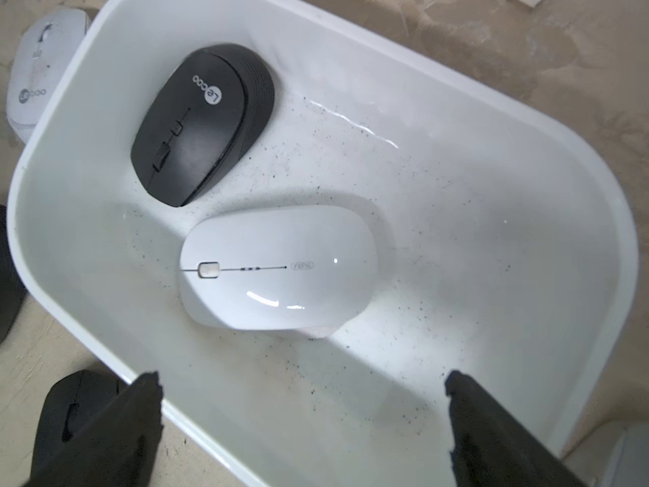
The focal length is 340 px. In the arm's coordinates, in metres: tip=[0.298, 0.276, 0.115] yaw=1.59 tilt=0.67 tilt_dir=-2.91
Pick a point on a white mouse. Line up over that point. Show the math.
White mouse: pixel (277, 269)
Where the gripper would land: (337, 333)
Offset right in the image ~ -0.027 m
Offset up in the image ~ 0.034 m
Image right, in the arm's axes = (cos(yaw), sin(yaw)) = (cos(1.59), sin(1.59)) = (-0.019, 1.000)
Image up, in the arm's axes = (-sin(yaw), cos(yaw)) = (-1.000, -0.019)
Move = offset right * image right + offset up * image up = -0.027 * (-0.019, 1.000) + 0.034 * (-1.000, -0.019) = (-0.033, -0.028) m
Target = tip + move = (0.298, 0.276) + (-0.033, -0.028) = (0.265, 0.248) m
Distance to move = sqrt((-0.033)**2 + (-0.028)**2) = 0.043 m
Lined up before moving (within 0.02 m)? 0.043 >= 0.02, so no
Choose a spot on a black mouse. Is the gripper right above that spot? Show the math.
Black mouse: pixel (205, 120)
Where the gripper would land: (337, 333)
Offset right in the image ~ -0.069 m
Offset up in the image ~ 0.109 m
Image right, in the arm's axes = (cos(yaw), sin(yaw)) = (cos(1.59), sin(1.59)) = (-0.019, 1.000)
Image up, in the arm's axes = (-sin(yaw), cos(yaw)) = (-1.000, -0.019)
Move = offset right * image right + offset up * image up = -0.069 * (-0.019, 1.000) + 0.109 * (-1.000, -0.019) = (-0.108, -0.071) m
Target = tip + move = (0.298, 0.276) + (-0.108, -0.071) = (0.190, 0.205) m
Distance to move = sqrt((-0.108)**2 + (-0.071)**2) = 0.129 m
Lined up (within 0.02 m)? 0.129 >= 0.02, so no
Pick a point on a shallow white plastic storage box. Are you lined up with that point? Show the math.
Shallow white plastic storage box: pixel (491, 202)
Where the gripper would land: (337, 333)
Offset right in the image ~ 0.085 m
Offset up in the image ~ 0.067 m
Image right, in the arm's axes = (cos(yaw), sin(yaw)) = (cos(1.59), sin(1.59)) = (-0.019, 1.000)
Image up, in the arm's axes = (-sin(yaw), cos(yaw)) = (-1.000, -0.019)
Move = offset right * image right + offset up * image up = 0.085 * (-0.019, 1.000) + 0.067 * (-1.000, -0.019) = (-0.069, 0.084) m
Target = tip + move = (0.298, 0.276) + (-0.069, 0.084) = (0.229, 0.360) m
Distance to move = sqrt((-0.069)**2 + 0.084**2) = 0.109 m
Lined up (within 0.02 m)? 0.109 >= 0.02, so no
